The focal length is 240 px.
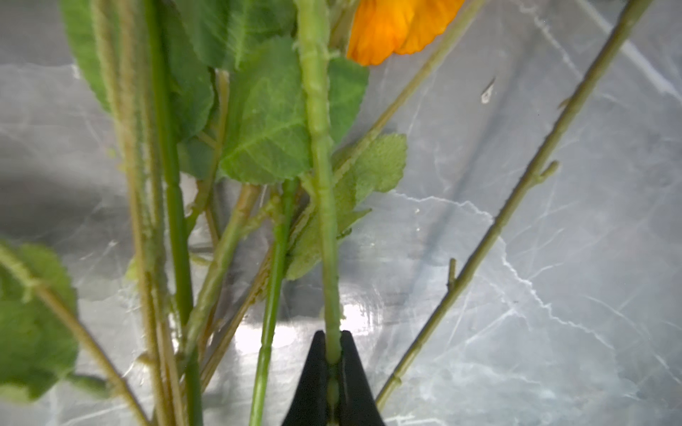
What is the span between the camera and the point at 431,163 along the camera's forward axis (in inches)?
3.97

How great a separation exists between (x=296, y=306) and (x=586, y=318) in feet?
0.51

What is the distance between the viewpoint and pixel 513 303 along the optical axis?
0.392ft

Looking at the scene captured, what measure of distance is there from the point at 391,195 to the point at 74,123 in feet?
0.38

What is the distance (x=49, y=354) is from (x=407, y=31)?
14.5 centimetres

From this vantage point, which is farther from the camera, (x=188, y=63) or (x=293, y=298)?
(x=293, y=298)

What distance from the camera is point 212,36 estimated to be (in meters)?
0.07

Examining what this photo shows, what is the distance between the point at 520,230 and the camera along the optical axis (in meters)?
0.11

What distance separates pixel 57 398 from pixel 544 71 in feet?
0.78

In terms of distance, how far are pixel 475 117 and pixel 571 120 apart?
47 mm

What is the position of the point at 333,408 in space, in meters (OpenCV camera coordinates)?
(0.000, 0.055, 0.069)

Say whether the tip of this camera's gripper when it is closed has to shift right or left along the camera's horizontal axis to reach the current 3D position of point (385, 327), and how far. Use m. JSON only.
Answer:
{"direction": "right", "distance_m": 0.025}

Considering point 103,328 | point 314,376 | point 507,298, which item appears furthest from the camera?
point 507,298

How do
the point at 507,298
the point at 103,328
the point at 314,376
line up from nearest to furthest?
the point at 314,376
the point at 103,328
the point at 507,298

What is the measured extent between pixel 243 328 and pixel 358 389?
0.06 m

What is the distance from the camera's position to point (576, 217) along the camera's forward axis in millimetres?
116

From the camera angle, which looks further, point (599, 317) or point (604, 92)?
point (599, 317)

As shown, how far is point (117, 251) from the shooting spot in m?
0.09

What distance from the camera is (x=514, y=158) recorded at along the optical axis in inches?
4.15

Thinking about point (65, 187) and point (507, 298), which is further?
point (507, 298)

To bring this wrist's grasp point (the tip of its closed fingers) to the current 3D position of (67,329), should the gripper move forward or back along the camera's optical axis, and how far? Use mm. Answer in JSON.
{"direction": "back", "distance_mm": 22}

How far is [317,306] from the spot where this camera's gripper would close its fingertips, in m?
0.01

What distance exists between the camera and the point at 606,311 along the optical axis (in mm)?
129

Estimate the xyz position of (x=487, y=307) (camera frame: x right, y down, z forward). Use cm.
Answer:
(7.6, 4.7, 11.8)

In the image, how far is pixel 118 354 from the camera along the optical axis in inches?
3.80

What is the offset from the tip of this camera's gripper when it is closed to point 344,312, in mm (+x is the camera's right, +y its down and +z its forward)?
(6, -6, 13)

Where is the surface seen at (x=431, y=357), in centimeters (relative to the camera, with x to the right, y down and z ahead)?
(4.9, 7.0, 11.8)
